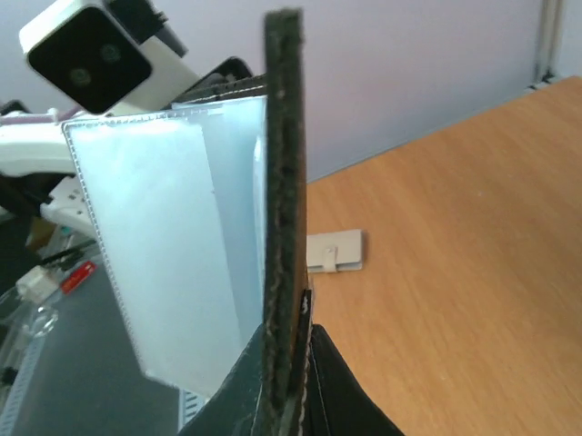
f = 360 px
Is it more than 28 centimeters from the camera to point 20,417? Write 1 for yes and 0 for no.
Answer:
1
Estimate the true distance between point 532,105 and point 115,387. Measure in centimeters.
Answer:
93.2 centimeters.
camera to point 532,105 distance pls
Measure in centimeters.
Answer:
69.3 centimeters.
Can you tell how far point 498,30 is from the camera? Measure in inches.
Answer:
27.5 inches.
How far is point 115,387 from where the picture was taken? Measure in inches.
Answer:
23.8 inches.
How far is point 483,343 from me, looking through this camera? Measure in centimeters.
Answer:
44.8 centimeters.
